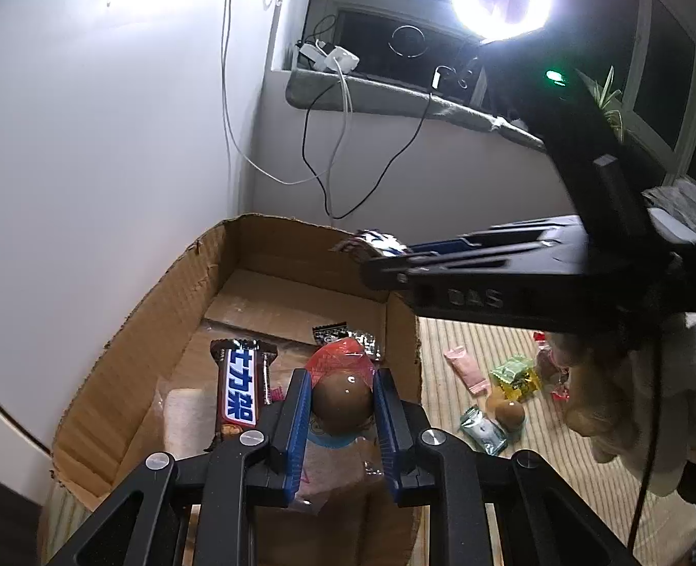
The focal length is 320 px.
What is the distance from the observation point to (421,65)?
1352 millimetres

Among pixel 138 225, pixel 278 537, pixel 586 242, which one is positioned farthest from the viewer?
pixel 138 225

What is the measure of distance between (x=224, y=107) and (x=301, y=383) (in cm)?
42.6

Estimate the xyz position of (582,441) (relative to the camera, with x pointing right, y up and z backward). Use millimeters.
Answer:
(227, -148, -210)

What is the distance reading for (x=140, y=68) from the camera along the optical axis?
0.558 feet

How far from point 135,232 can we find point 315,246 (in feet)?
0.573

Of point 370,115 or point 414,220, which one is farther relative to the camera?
point 414,220

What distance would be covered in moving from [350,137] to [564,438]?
0.601 metres

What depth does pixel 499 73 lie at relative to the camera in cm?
7.7

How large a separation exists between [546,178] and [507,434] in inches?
25.17

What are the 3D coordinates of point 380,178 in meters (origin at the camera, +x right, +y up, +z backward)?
(0.069, 0.220, -0.636)

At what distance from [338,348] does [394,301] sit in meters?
0.158

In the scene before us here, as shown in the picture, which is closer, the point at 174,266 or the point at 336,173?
the point at 174,266

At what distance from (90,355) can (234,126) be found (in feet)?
1.332

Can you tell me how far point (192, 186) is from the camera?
0.351 meters

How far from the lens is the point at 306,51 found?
571mm

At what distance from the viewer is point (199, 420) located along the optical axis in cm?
14.4

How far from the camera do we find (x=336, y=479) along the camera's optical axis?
135 mm

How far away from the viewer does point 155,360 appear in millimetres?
180

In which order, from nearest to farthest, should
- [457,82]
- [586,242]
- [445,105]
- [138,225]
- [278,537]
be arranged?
[586,242] → [278,537] → [138,225] → [445,105] → [457,82]

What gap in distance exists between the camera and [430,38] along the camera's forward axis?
1246 millimetres

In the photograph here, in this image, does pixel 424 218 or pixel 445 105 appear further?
pixel 424 218

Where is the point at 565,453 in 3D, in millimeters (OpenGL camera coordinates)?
(196, -149, -200)
